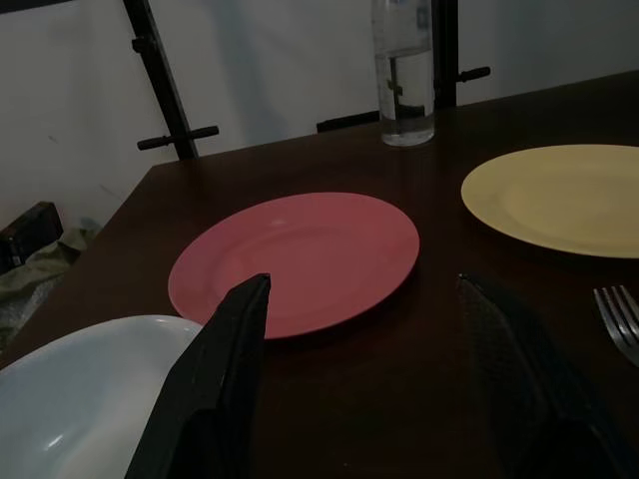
[INFO] the spot at pixel (x=70, y=306) observed depth (cm): 35
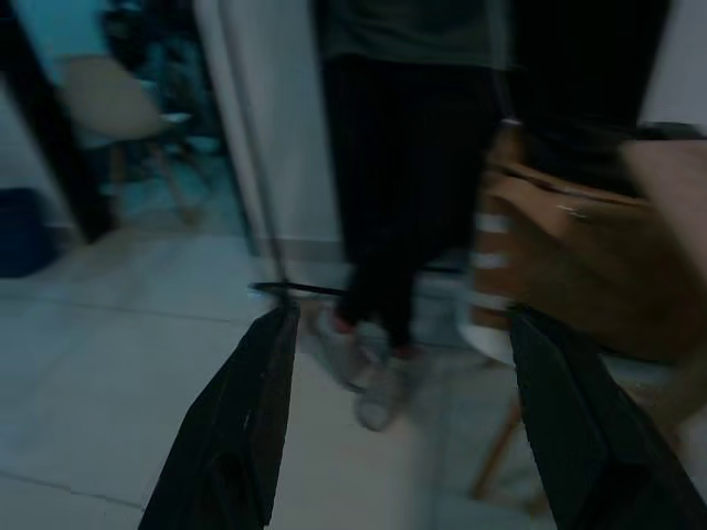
[INFO] the spot at pixel (x=339, y=328) observed depth (cm): 106
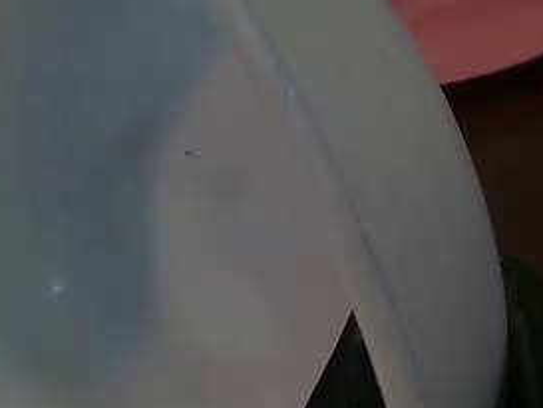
[INFO] the spot at pixel (x=18, y=30) observed depth (cm): 15
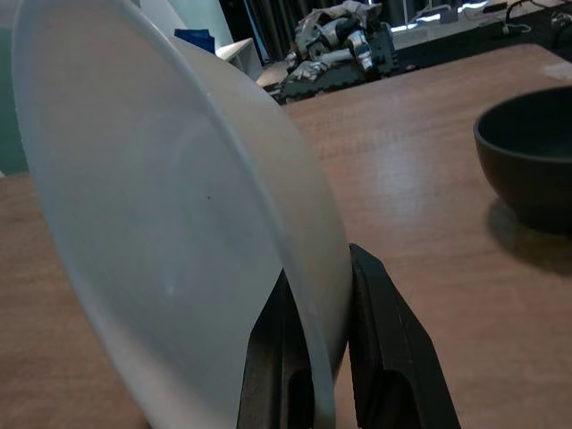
[INFO] the spot at pixel (x=175, y=57) observed depth (cm): 6
